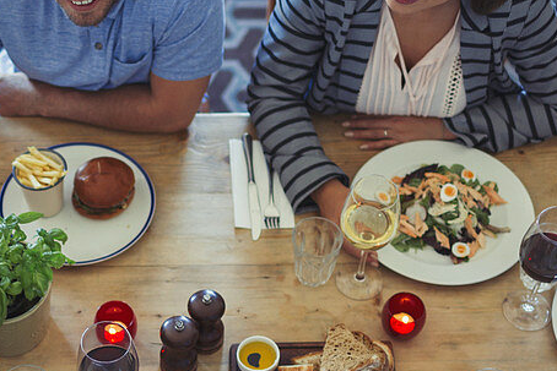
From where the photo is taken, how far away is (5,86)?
208 cm

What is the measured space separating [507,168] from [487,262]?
24 cm

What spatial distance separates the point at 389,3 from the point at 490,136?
0.35 meters

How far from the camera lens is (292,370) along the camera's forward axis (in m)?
1.66

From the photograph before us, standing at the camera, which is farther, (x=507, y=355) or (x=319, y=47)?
(x=319, y=47)

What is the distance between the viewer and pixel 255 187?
1.96m

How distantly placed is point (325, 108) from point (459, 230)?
0.43 m

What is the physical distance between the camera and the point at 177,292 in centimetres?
178

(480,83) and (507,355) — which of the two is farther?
(480,83)

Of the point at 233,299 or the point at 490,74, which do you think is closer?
the point at 233,299

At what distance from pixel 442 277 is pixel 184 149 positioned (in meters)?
0.60

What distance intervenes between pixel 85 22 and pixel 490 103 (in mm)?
875

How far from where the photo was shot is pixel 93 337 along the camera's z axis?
159 centimetres

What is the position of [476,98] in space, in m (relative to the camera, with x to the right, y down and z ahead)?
(0.43, -0.19, 2.19)

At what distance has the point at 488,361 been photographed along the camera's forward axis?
1748mm

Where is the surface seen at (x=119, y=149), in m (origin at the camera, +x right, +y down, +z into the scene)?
(-0.34, -0.08, 2.00)

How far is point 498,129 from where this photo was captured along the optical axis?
205cm

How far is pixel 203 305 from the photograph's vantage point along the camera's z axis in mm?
1641

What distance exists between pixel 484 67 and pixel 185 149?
0.67m

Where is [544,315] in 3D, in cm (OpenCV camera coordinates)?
(49, 25, 183)

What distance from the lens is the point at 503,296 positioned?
6.08ft
